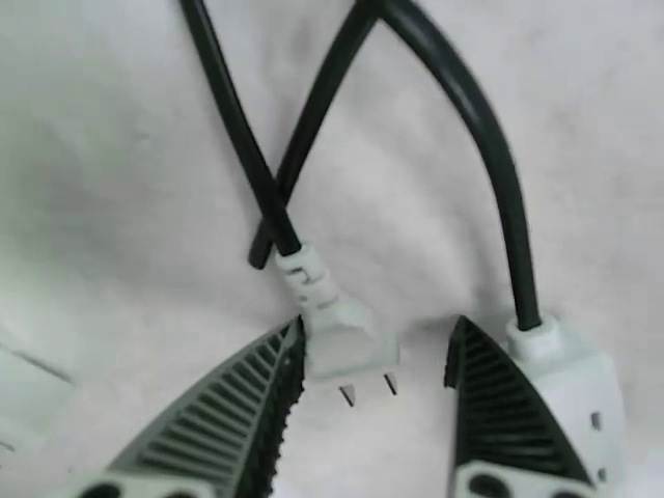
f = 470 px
Is the point at [391, 467] further away from the camera than the white outlet socket block at [576, 379]? True or false?
true
Between the point at [143, 263] and the point at [508, 178], which is further from where the shot was taken?
the point at [143, 263]
Give an estimate of the distance between the white two-prong plug at [337, 337] and the white outlet socket block at [576, 379].
6.2 cm
Farther one, the point at [512, 419] or the white two-prong plug at [337, 337]?
the white two-prong plug at [337, 337]
distance from camera to the point at [515, 312]?
13.1 cm
Which sits closer to the camera, the point at [111, 165] or the point at [441, 441], in this frame?
the point at [111, 165]
